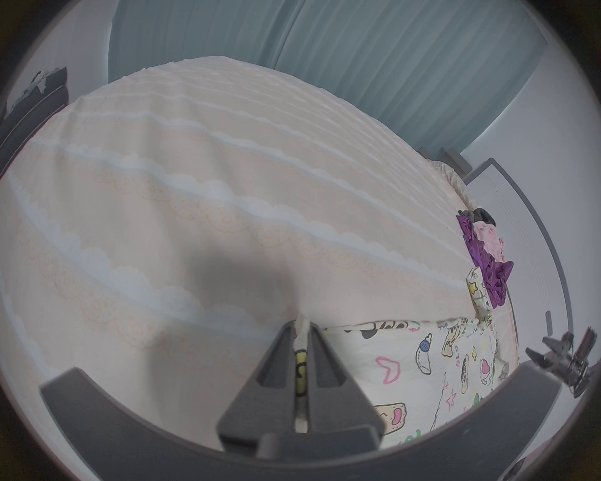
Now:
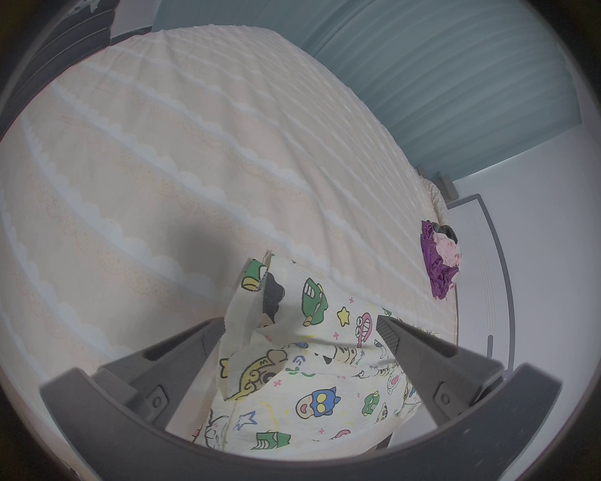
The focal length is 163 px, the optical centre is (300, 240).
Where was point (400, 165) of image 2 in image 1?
[409, 155]
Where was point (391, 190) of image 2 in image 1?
[419, 196]
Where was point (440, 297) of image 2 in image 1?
[500, 304]
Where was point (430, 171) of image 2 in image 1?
[433, 150]
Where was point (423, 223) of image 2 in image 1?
[459, 218]
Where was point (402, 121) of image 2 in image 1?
[389, 107]
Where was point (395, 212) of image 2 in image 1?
[437, 228]
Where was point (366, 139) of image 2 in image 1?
[364, 136]
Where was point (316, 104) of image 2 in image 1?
[282, 109]
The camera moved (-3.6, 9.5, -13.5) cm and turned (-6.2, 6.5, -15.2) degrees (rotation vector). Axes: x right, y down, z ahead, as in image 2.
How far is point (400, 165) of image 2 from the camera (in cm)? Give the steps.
Same point in image 1: (409, 155)
Lens distortion: too large to triangulate
Depth ≈ 70.3 cm
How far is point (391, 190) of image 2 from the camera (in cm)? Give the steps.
Same point in image 1: (419, 196)
Lens distortion: too large to triangulate
Depth ≈ 45.9 cm
